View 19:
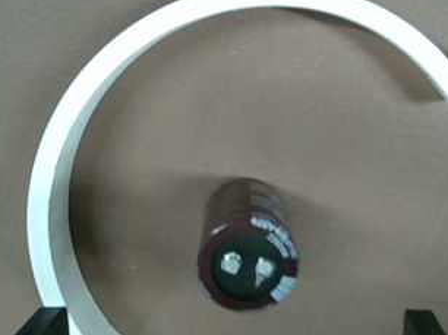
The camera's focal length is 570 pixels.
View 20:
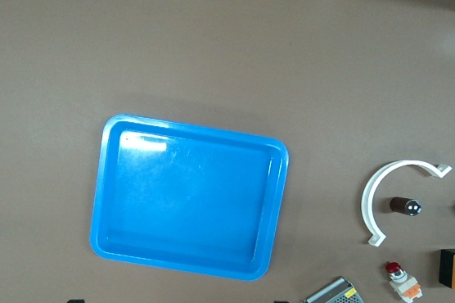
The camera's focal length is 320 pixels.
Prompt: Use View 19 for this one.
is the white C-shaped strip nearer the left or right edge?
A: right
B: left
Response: B

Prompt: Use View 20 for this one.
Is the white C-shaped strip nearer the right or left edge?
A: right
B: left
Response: A

